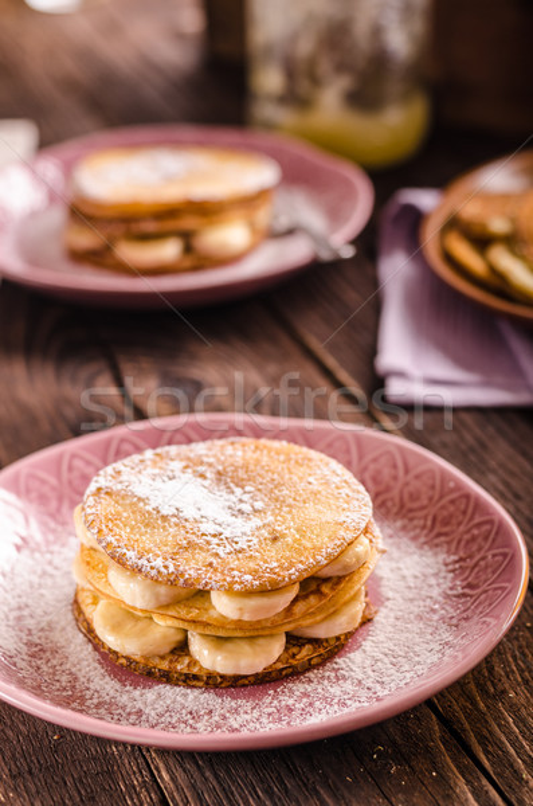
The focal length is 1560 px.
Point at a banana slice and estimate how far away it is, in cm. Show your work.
Location: (235, 653)
Edge pixels: (189, 652), (281, 653)
Size in the image = √((281 − 189)² + (653 − 652)²) = 92 px
Physical size ≈ 3.0 cm
Distance = focal length × physical size ÷ size in the image = 1560 × 3.0 ÷ 92 = 50.9 cm
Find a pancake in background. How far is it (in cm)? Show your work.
Location: (169, 207)
Edge pixels: (70, 218), (271, 196)
Size in the image = √((271 − 70)² + (218 − 196)²) = 202 px
Physical size ≈ 10.7 cm
Distance = focal length × physical size ÷ size in the image = 1560 × 10.7 ÷ 202 = 82.6 cm
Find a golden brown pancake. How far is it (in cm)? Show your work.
Location: (224, 559)
Edge pixels: (74, 572), (380, 546)
Size in the image = √((380 − 74)² + (572 − 546)²) = 307 px
Physical size ≈ 10.4 cm
Distance = focal length × physical size ÷ size in the image = 1560 × 10.4 ÷ 307 = 52.8 cm
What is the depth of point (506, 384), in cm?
73.3
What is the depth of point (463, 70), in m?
1.091
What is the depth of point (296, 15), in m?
0.946
